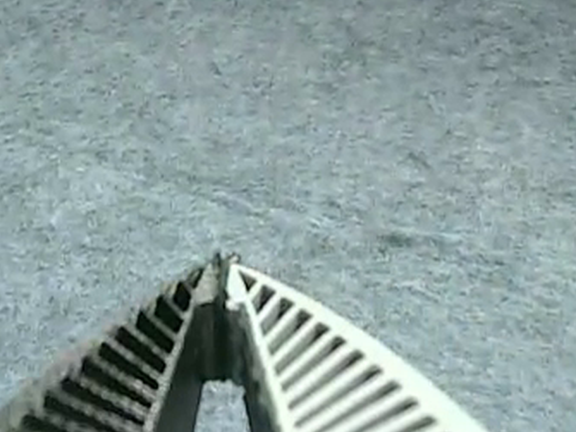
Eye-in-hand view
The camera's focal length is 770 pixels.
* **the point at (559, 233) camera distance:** 24 centimeters.
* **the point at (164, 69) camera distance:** 29 centimeters.
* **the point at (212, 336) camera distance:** 12 centimeters.
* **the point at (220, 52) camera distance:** 30 centimeters.
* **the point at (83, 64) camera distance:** 30 centimeters.
